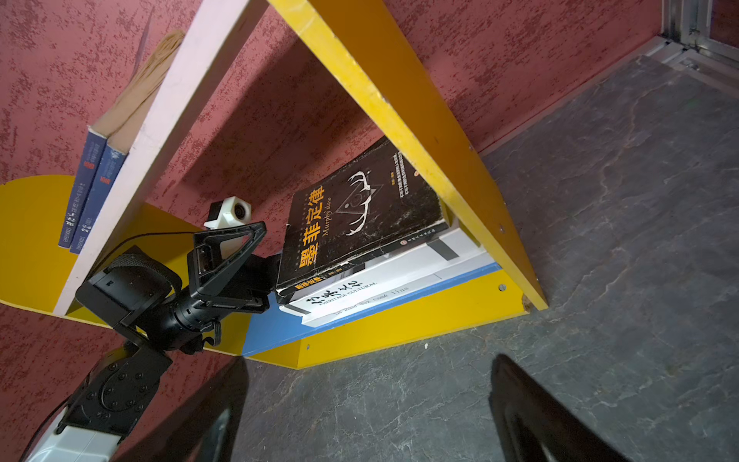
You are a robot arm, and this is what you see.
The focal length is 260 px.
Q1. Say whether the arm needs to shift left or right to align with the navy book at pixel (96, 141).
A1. left

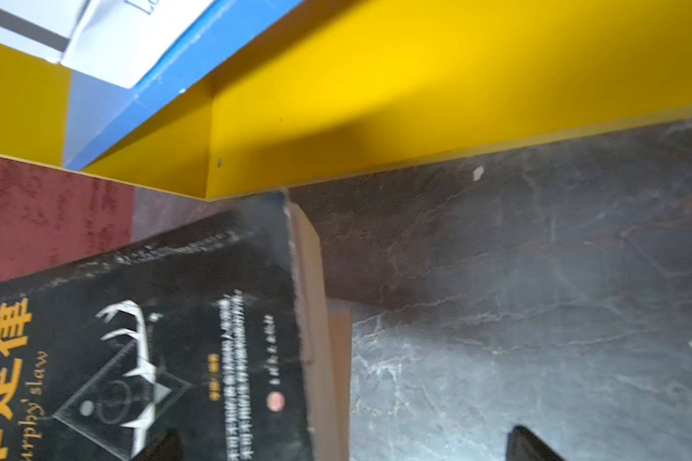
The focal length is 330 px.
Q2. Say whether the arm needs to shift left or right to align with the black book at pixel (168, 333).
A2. left

